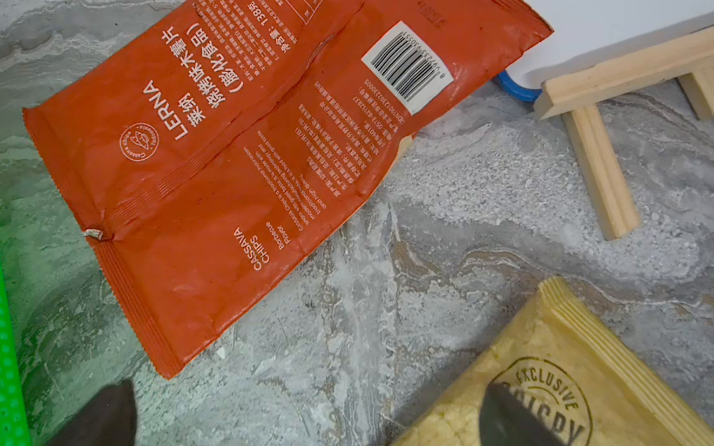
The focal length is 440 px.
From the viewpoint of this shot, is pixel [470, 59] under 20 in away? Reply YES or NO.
YES
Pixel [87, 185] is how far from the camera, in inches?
10.6
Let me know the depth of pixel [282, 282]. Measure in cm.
27.1
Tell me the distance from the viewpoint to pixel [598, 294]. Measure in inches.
10.5
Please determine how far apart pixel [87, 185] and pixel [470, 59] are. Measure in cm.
25.1
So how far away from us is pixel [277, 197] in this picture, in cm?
27.0
